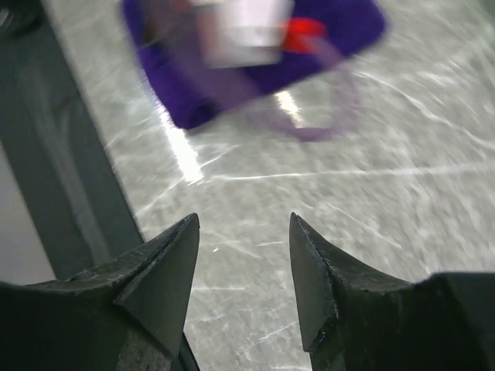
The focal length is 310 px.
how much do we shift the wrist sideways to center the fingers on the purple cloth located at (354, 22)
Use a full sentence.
The lateral offset of the purple cloth located at (354, 22) from the gripper fingertips is 11.6 cm to the right.

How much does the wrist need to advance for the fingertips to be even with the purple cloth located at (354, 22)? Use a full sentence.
Looking down the gripper's axis, the fingertips are behind the purple cloth located at (354, 22) by 27.5 cm.

